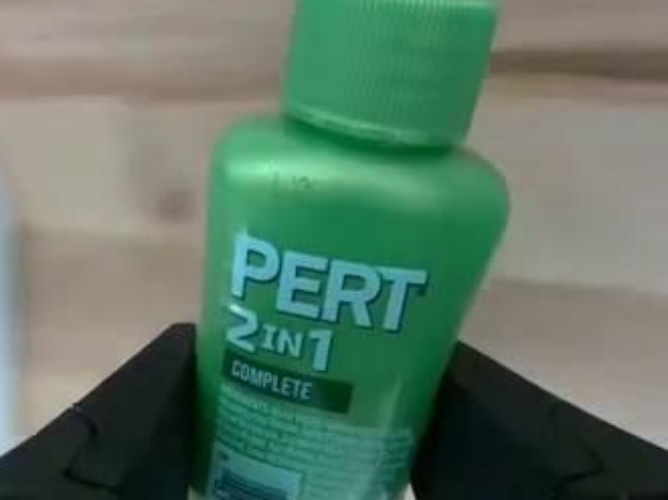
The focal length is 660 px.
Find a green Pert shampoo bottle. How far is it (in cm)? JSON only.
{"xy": [357, 217], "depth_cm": 6.9}
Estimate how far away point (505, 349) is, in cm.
13.1
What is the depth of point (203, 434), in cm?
8.8
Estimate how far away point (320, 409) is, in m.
0.079
